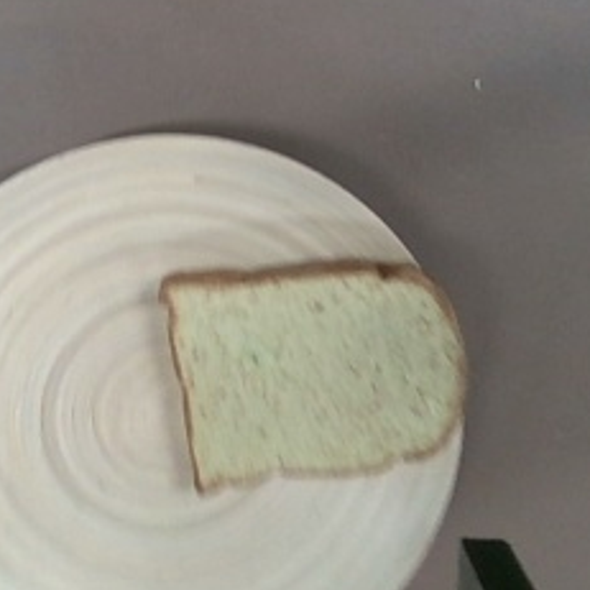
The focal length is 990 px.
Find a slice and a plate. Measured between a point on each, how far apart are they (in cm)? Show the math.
Slice: at (317, 366), depth ~ 49.5 cm
Plate: at (47, 529), depth ~ 52.2 cm
Offset across the image ~ 16.7 cm
Depth offset = 52.2 - 49.5 = 2.7 cm
Straight-line distance = sqrt(offset across the image**2 + depth offset**2) = sqrt(16.7**2 + 2.7**2) = 16.9 cm
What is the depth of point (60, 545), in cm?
52.5
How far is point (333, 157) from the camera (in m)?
0.527
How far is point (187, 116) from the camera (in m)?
0.514
